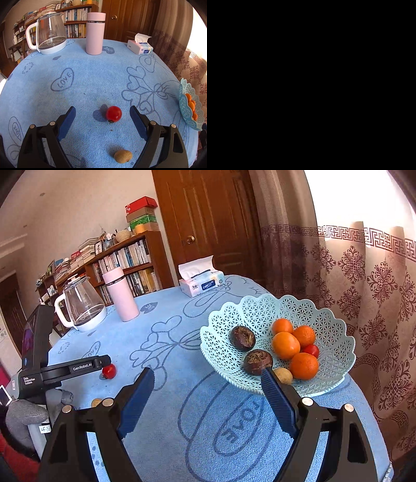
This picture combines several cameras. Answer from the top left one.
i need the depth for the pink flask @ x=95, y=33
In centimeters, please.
approx. 22.1 cm
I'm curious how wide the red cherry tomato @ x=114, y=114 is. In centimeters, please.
approx. 2.8 cm
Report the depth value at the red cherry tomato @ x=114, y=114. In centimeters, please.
approx. 12.2 cm
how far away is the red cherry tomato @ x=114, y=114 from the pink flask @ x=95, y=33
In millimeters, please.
approx. 241 mm
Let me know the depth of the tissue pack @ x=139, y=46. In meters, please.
approx. 0.304 m
